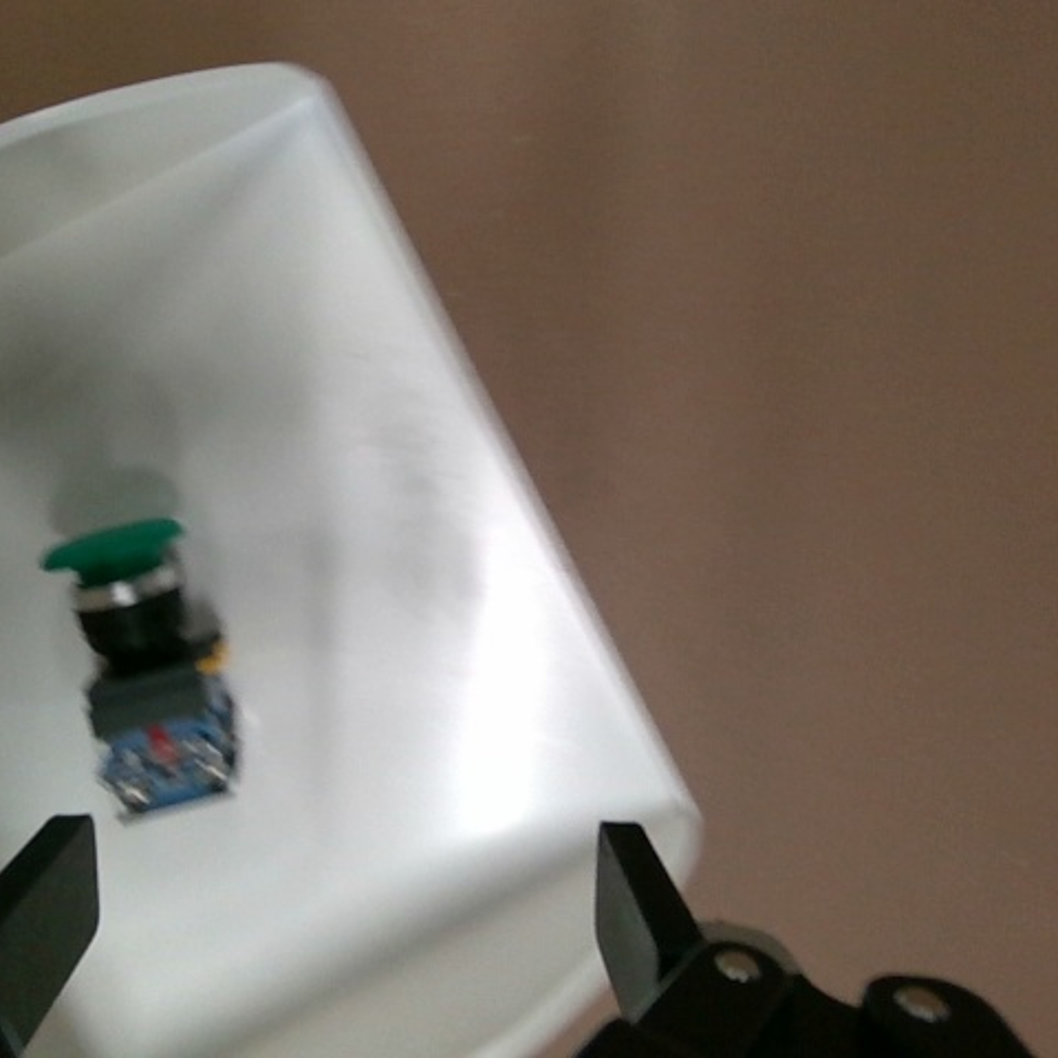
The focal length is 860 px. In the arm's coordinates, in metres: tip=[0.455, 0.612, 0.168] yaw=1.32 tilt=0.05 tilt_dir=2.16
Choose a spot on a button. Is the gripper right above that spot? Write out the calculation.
Button: pixel (137, 642)
Going straight down, the gripper lands at: (362, 684)
Offset right in the picture ≈ -0.067 m
Offset up in the picture ≈ 0.020 m
Picture right, in the arm's axes = (cos(yaw), sin(yaw)) = (cos(1.32), sin(1.32)) = (0.248, 0.969)
Picture up, in the arm's axes = (-sin(yaw), cos(yaw)) = (-0.969, 0.248)
Move = offset right × picture right + offset up × picture up = -0.067 × (0.248, 0.969) + 0.020 × (-0.969, 0.248) = (-0.036, -0.060) m
New position = tip + move = (0.455, 0.612) + (-0.036, -0.060) = (0.419, 0.552) m
Distance to move = √((-0.036)² + (-0.060)²) = 0.070 m
Lined up (within 0.02 m)? 0.070 ≥ 0.02, so no
